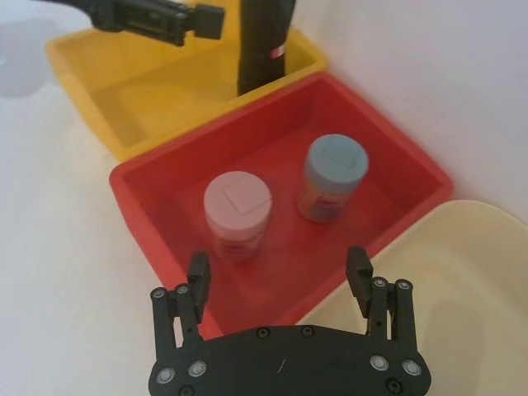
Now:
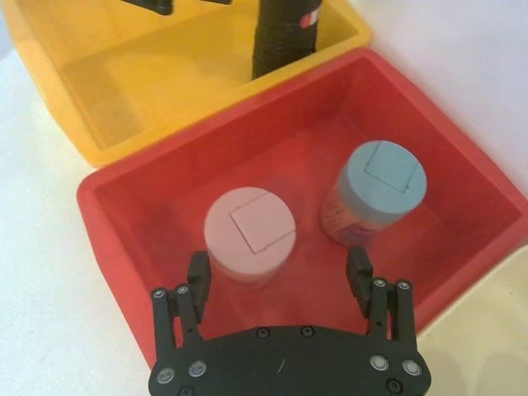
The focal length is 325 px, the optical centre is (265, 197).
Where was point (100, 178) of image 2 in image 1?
[126, 167]
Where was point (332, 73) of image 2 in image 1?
[298, 90]
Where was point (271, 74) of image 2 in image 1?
[252, 92]
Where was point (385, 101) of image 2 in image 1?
[340, 110]
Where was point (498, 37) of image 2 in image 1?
[410, 59]
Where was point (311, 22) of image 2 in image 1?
[279, 54]
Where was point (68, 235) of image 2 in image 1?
[94, 223]
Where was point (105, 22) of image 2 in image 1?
[120, 61]
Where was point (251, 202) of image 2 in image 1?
[239, 177]
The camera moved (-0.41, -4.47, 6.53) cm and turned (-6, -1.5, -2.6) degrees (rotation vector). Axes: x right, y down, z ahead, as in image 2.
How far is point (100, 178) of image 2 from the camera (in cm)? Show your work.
Same point in image 1: (126, 167)
Lens distortion: small
Without the rotation = (126, 167) rotated by (6, 1.5, 2.6) degrees = (136, 127)
Parallax in y = 127 - 178 = -51 px
Pixels from centre = 127 - 197 = -70 px
Depth = (focal length · move down - pixels from centre · move ahead) / parallax = (325 · (-4.47) - (-70) · 6.53) / (-51) = (-1452.75 - (-457.1)) / (-51) = -995.65 / (-51) = 19.5 cm
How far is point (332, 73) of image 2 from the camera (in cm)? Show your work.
Same point in image 1: (298, 90)
Lens distortion: small
Without the rotation = (298, 90) rotated by (6, 1.5, 2.6) degrees = (314, 52)
Parallax in y = 52 - 73 = -21 px
Pixels from centre = 52 - 197 = -145 px
Depth = (focal length · move down - pixels from centre · move ahead) / parallax = (325 · (-4.47) - (-145) · 6.53) / (-21) = (-1452.75 - (-946.85)) / (-21) = -505.9 / (-21) = 24.1 cm
